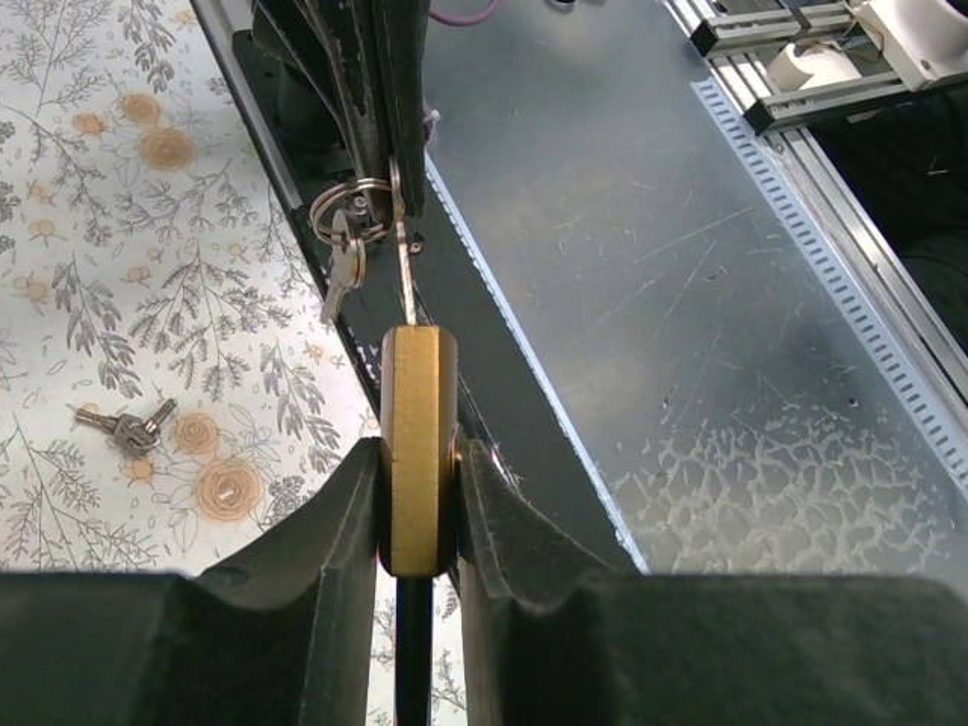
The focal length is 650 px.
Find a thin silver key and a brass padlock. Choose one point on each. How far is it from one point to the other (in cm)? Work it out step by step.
Thin silver key: pixel (350, 248), depth ≈ 15.8 cm
Brass padlock: pixel (421, 354), depth ≈ 12.0 cm
Gap in the image plane ≈ 3.2 cm
Depth gap = 15.8 - 12.0 = 3.8 cm
Total distance = sqrt(gap in the image plane^2 + depth gap^2) = sqrt(3.2^2 + 3.8^2) = 5.0 cm
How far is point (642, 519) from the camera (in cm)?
47.8
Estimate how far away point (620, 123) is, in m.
0.635
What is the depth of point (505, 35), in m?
0.636
